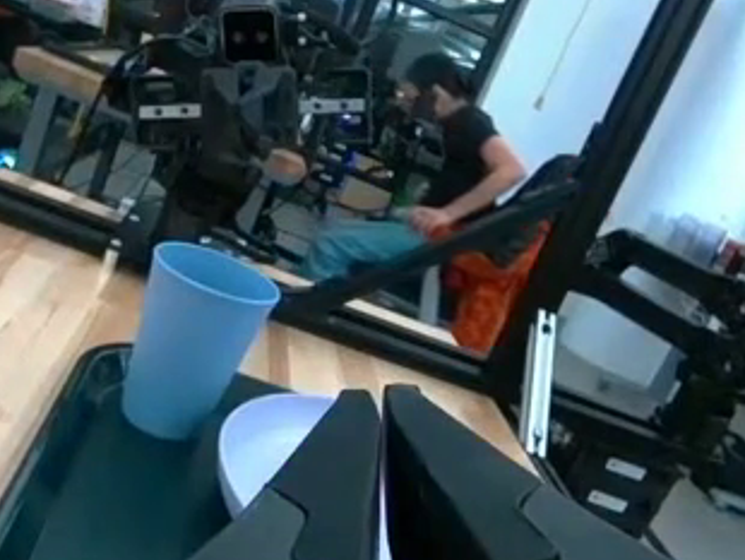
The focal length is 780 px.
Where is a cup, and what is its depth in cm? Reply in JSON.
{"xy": [198, 337], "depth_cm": 46.3}
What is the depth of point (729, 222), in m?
3.87
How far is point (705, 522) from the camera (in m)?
3.17
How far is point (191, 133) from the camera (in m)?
0.61
